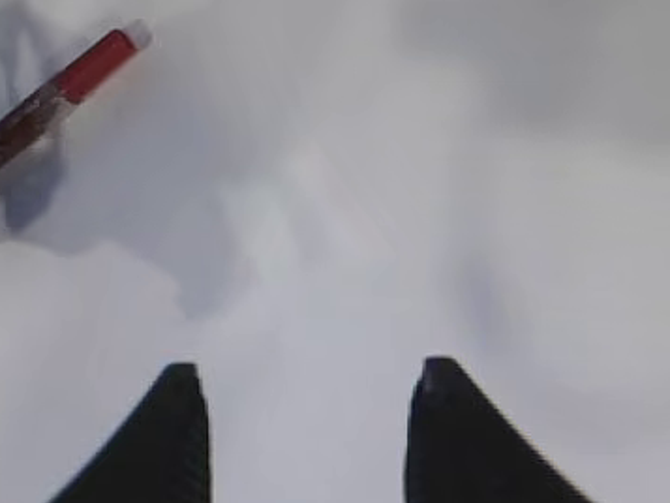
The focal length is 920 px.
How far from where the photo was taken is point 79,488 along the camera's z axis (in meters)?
0.087

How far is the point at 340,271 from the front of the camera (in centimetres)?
33.1

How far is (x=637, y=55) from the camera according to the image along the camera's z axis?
0.303m

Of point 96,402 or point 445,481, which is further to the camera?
point 96,402

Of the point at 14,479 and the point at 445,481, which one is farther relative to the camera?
the point at 14,479

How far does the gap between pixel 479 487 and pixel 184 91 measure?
0.943 feet

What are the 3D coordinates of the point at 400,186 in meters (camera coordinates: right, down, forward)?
(0.023, -0.023, 0.326)

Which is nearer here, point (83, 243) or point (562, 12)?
point (562, 12)

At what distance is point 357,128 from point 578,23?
84mm

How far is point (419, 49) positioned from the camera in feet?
1.066

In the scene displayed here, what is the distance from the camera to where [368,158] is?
33.0 centimetres

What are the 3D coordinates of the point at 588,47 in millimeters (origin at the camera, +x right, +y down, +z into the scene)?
(85, -68, 307)

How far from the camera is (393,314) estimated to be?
0.325 m

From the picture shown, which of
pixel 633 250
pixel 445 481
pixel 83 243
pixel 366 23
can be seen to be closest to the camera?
pixel 445 481

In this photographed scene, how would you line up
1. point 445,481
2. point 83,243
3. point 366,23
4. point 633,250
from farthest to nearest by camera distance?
point 83,243 → point 366,23 → point 633,250 → point 445,481

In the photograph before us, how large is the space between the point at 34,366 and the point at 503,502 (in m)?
0.316

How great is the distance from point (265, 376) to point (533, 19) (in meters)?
0.158

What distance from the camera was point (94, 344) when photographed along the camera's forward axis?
362 millimetres

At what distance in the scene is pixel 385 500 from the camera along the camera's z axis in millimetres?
324

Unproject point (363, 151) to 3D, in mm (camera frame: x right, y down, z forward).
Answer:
(10, -36, 330)

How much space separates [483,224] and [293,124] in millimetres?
79

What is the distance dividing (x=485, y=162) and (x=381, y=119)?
40 mm

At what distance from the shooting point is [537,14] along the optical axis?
0.313 meters
